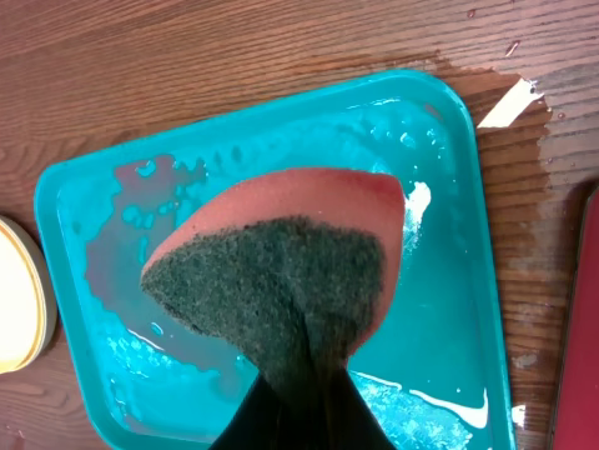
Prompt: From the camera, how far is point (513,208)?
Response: about 248 mm

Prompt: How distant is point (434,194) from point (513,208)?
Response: about 47 mm

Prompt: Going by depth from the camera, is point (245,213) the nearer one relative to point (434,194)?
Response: yes

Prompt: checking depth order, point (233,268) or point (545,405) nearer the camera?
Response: point (233,268)

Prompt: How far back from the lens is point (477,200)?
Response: about 243 mm

